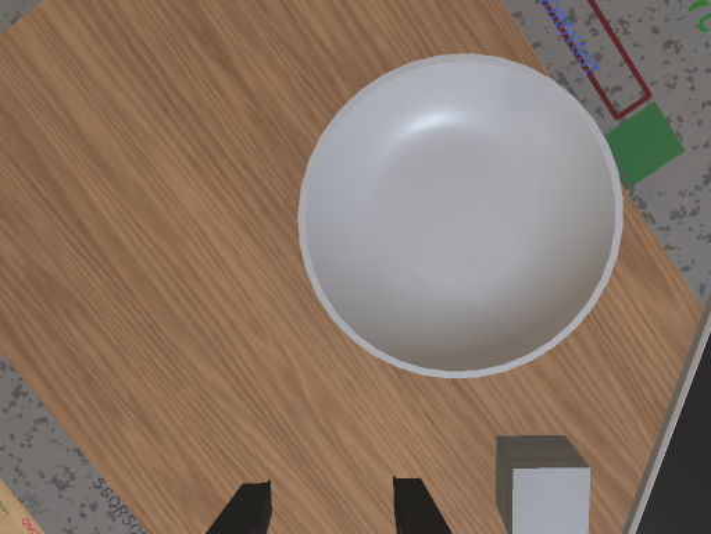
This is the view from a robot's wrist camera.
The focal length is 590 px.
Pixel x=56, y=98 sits 0.26 meters from the camera.
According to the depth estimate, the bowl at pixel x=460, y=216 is 0.26 meters from the camera.
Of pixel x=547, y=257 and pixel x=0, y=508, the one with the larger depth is pixel x=0, y=508.
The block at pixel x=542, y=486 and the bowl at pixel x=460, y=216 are 0.12 meters apart.
